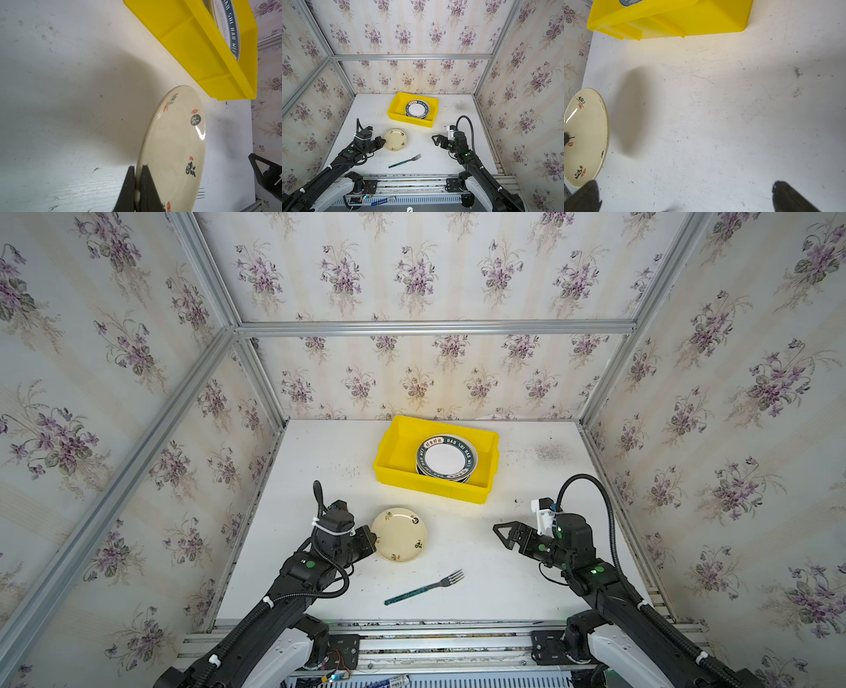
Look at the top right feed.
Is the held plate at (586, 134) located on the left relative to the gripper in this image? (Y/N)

Y.

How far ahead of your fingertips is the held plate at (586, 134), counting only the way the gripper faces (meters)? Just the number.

0.187

